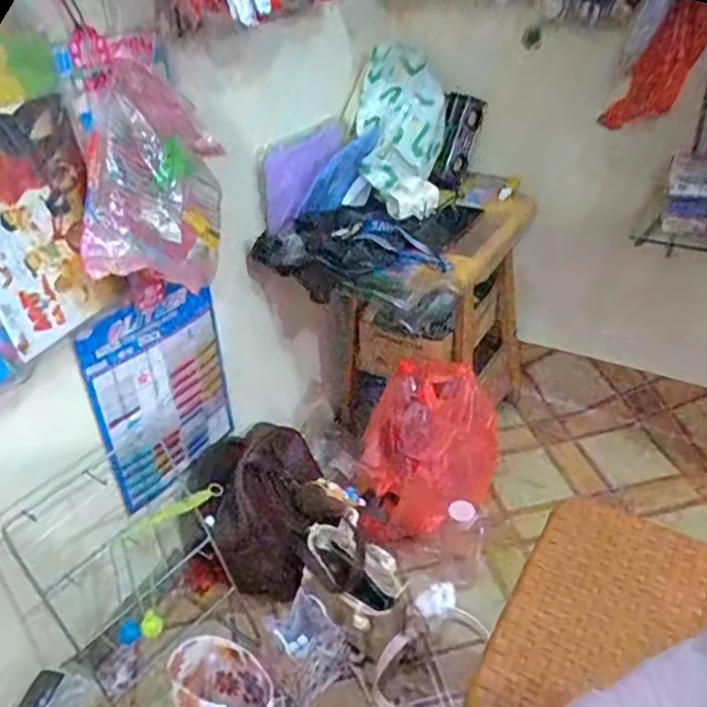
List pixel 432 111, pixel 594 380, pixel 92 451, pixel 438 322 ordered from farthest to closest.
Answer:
pixel 594 380
pixel 438 322
pixel 432 111
pixel 92 451

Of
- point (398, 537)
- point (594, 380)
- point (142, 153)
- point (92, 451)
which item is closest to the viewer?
point (142, 153)

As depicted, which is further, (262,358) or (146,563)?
(262,358)

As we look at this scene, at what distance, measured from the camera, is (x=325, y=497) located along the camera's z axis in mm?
1139

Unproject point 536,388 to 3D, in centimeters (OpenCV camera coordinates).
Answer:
(44.0, 8.4, 150.7)

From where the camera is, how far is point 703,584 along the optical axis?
0.581 meters

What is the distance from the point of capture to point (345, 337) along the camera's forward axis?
123.8cm

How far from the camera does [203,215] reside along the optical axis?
82.5 cm

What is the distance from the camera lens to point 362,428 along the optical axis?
137.1 centimetres

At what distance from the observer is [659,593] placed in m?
0.580

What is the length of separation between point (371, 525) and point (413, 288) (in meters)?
0.482

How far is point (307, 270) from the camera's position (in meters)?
1.078

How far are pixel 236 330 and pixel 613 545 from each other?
33.48 inches

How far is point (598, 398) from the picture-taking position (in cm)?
148.5

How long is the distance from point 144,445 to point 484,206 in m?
0.740

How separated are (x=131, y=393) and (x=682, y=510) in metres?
1.073

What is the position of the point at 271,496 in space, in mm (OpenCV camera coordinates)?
(-144, 250, 1099)

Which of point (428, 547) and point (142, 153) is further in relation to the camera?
point (428, 547)

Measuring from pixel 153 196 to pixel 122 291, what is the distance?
15.4cm

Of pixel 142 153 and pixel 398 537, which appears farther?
pixel 398 537

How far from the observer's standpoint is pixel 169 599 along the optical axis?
1.120 m

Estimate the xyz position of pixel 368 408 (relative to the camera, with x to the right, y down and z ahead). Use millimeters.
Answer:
(33, 118, 1349)

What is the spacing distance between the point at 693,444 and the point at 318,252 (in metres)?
0.929
